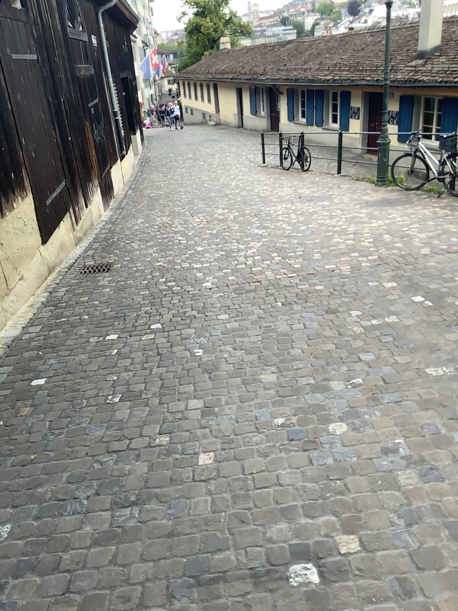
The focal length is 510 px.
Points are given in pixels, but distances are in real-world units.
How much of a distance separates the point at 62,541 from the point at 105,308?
2.77 m

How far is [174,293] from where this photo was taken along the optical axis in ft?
15.5

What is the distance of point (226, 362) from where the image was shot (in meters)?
3.30

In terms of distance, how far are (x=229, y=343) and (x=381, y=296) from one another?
4.41 feet

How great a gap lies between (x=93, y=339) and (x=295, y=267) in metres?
2.07

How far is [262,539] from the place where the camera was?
1.85 m

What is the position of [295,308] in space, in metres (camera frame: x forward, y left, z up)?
(4.03, -0.54, -0.07)

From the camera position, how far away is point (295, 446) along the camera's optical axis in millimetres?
2352

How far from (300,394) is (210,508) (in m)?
0.96

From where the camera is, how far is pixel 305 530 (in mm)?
1870

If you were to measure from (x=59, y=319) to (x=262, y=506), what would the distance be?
9.65 feet

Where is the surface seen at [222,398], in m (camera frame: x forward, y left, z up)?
(2.87, 0.03, -0.57)

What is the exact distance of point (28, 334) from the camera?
4191mm

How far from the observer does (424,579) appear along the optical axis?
161cm

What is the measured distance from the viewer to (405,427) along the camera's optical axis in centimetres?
238

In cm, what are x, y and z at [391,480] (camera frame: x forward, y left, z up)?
(206, -66, -74)

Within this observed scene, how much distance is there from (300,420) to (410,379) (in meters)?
0.70

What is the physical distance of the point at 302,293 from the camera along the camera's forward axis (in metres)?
4.30
